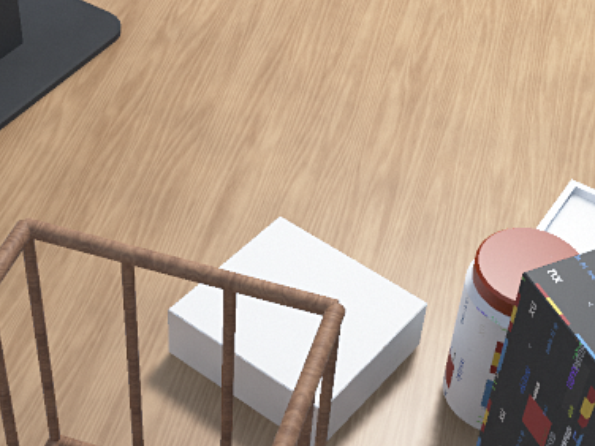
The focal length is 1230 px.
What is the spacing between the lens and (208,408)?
32.25 inches

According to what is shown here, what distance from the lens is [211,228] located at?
94.0 cm

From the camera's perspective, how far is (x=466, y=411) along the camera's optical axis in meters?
0.809

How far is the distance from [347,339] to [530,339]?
200 mm

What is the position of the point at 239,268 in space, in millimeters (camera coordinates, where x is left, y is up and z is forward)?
(40, -31, 851)

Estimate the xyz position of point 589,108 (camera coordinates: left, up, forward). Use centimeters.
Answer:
(-25.6, 10.1, 107.3)

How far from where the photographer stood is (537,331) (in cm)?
62.3

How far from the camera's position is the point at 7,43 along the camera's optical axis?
3.465 ft

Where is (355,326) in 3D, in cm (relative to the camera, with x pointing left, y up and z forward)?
(-3.8, -6.9, 81.8)

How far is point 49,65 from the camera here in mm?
1055

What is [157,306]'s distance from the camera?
0.881 meters

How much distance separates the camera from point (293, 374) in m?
0.787

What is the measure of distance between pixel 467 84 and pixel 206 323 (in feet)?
1.291

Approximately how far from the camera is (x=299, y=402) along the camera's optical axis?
0.573 meters
